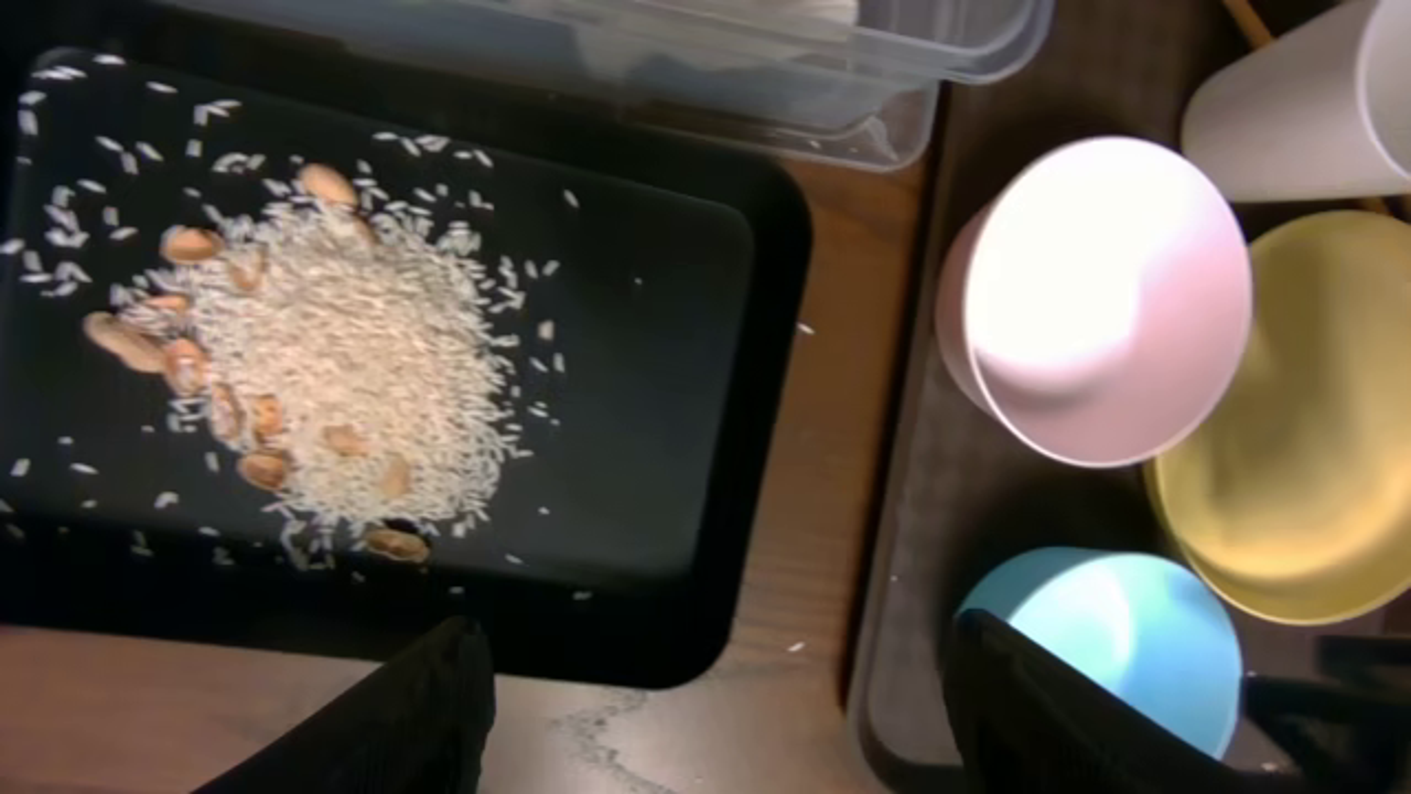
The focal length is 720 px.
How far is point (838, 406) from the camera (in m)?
0.296
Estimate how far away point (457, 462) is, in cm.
26.6
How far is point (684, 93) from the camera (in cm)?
25.6
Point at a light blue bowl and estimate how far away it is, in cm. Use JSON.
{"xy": [1125, 616], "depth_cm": 30.6}
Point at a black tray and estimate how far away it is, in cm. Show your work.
Position in the image: (664, 301)
Opposite edges: (352, 654), (413, 69)
Span in the image = sqrt((413 - 352)^2 + (654 - 69)^2) = 588 px
True span ≈ 20.6 cm
Distance = focal length * true span / span in the image = 720 * 20.6 / 588 = 25.2 cm
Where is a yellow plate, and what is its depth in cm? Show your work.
Position in the image: (1282, 488)
Opposite edges: (1278, 228), (1278, 620)
Span in the image = 620 - 228 = 392 px
True span ≈ 17.9 cm
Distance = focal length * true span / span in the image = 720 * 17.9 / 392 = 32.9 cm
